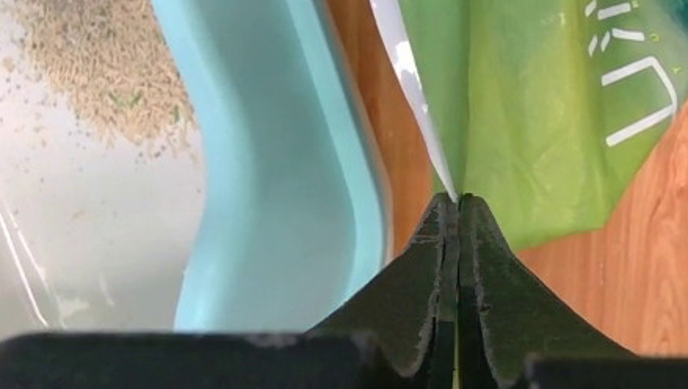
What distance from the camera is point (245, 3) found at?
1.015 feet

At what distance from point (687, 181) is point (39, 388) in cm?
39.4

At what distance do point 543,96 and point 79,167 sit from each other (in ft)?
1.32

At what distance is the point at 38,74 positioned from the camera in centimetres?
51.0

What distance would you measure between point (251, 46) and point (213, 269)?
0.10 metres

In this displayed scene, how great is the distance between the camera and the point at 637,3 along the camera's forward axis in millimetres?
216

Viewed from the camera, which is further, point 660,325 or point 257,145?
point 660,325

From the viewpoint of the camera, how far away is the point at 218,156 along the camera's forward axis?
282mm

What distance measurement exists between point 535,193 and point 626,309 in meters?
0.25

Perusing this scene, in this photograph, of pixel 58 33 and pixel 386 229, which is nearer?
pixel 386 229

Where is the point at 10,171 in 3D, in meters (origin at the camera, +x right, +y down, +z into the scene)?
(-0.232, -0.018, 0.527)

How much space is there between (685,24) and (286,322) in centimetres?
20.3

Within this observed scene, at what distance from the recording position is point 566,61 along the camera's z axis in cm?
17.8

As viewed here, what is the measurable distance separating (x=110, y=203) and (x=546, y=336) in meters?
0.46

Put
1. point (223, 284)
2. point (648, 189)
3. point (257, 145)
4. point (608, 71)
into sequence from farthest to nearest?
point (648, 189) > point (257, 145) > point (223, 284) > point (608, 71)

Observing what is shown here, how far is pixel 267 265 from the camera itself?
281mm

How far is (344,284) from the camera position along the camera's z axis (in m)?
0.33

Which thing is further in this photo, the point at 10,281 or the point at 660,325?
the point at 10,281

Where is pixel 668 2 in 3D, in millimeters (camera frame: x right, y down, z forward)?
(117, -69, 225)

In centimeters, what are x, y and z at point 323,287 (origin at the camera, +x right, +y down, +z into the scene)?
(-0.8, 4.2, 31.8)

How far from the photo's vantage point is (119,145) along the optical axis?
1.614 ft

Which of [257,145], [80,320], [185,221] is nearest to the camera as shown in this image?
[257,145]

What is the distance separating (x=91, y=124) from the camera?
497mm
